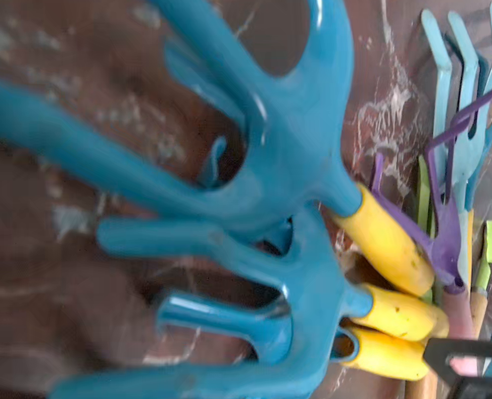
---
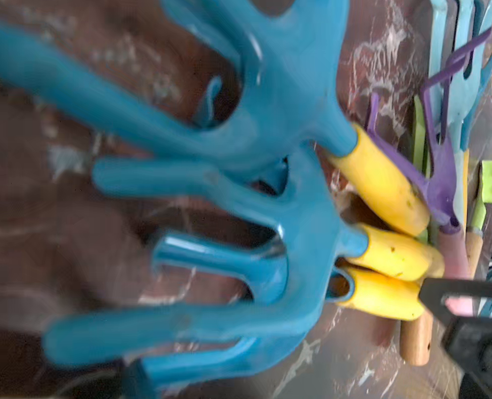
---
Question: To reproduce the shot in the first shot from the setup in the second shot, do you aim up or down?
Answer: up

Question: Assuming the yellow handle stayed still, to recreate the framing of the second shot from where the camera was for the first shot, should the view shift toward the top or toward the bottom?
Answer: toward the bottom

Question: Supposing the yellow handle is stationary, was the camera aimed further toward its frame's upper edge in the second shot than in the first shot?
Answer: no

